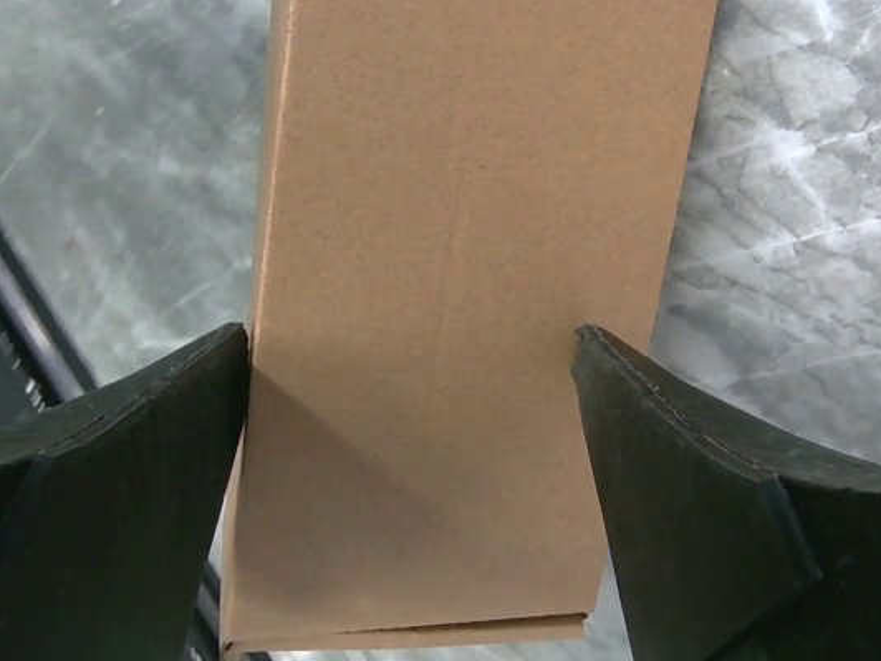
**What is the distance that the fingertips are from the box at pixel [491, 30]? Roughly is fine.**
7 cm

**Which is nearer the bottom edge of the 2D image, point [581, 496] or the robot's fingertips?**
point [581, 496]

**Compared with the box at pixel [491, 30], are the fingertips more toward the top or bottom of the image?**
bottom

